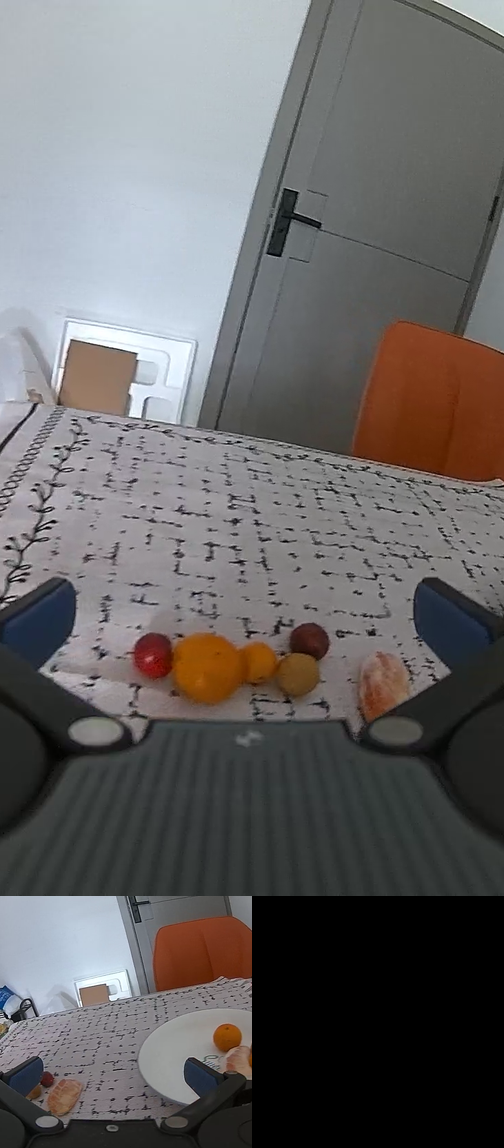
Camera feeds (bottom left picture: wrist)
**Camera distance of the white plate near (168, 1056) in cm? Return JSON.**
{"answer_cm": 31.6}

**is the orange chair near (210, 950) more distant from the lens than the surface at (211, 1051)
Return JSON.**
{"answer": true}

**Which is closest to the camera between the surface at (30, 1049) and the surface at (91, 938)? Return JSON.**
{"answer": "surface at (30, 1049)"}

**Camera distance of the surface at (7, 981) in cm? Return JSON.**
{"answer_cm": 191.7}

**Which of the two, the surface at (242, 950) or the surface at (84, 1057), is further from the camera? Return JSON.**
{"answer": "surface at (242, 950)"}

**Give the depth of the surface at (191, 935) relative to the camera. Measure in cm. Return JSON.**
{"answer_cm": 77.7}

**What's the straight distance from the orange chair near (210, 950) over to the white plate near (168, 1056) in cm? Return JSON.**
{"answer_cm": 63.2}

**Measure the surface at (84, 1057) to the surface at (242, 950), straight line. Measure in cm. Return JSON.**
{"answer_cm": 72.1}

